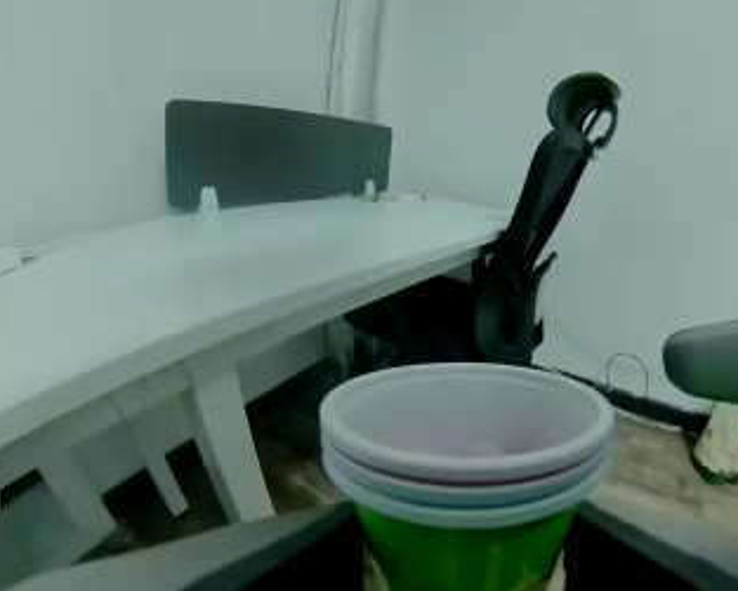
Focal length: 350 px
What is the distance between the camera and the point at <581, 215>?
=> 1153 millimeters
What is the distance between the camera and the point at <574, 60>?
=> 1008 millimeters
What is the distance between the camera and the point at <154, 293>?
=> 369 millimeters
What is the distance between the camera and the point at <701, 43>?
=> 732 millimeters
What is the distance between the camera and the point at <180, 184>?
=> 793 millimeters
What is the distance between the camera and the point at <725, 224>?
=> 836 millimeters
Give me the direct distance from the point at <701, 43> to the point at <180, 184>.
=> 1602 millimeters
